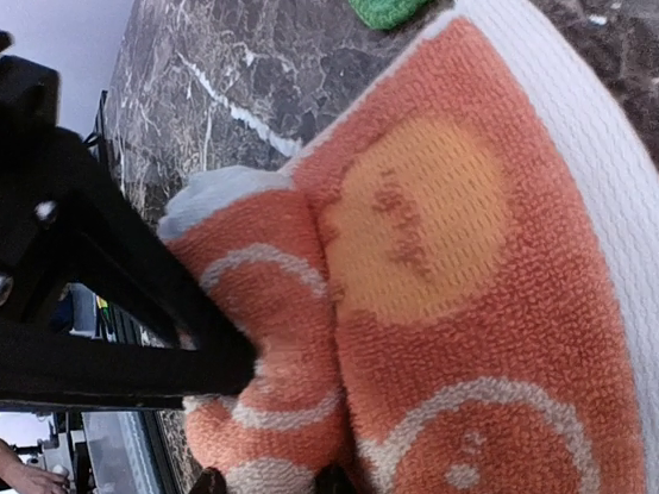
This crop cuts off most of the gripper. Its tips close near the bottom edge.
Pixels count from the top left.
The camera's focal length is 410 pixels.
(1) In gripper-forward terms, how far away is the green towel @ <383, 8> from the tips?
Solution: 0.051 metres
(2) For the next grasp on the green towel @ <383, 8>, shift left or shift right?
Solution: right
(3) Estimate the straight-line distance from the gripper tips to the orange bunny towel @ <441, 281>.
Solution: 0.064 metres
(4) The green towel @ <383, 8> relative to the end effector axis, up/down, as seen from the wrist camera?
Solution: up: 0.113 metres
